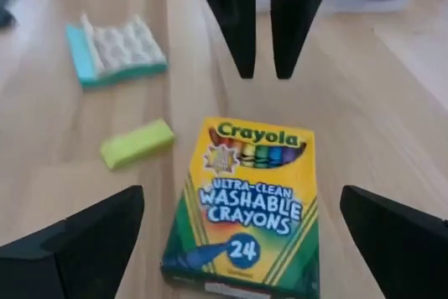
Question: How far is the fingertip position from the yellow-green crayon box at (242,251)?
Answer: The distance separating the yellow-green crayon box from the fingertips is 3.2 cm.

